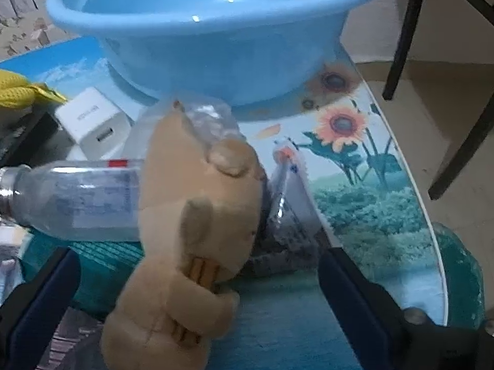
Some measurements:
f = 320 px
Width across the white charger near x=89, y=118, please.

Best guess: 3.6 cm.

Which is closest to the camera between the white charger near x=89, y=118 and the tan plush toy near x=199, y=216?

The tan plush toy, it seems.

What's the z-distance of the blue plastic basin near x=233, y=10 from the camera?

It's 12.3 cm away.

